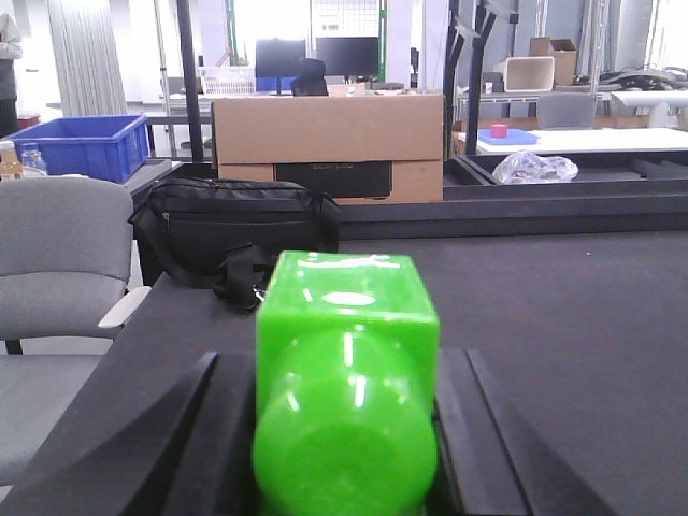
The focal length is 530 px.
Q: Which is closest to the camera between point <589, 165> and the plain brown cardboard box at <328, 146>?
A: the plain brown cardboard box at <328, 146>
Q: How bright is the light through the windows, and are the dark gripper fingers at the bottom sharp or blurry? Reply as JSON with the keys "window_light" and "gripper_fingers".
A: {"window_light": "very bright", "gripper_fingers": "blurry"}
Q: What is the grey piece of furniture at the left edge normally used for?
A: It is normally used for sitting on.
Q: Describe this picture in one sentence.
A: A shiny bright green object is close to the camera between dark gripper fingers, above a dark tabletop with a black bag on it, with a cardboard box, a chair, monitors and bright windows beyond.
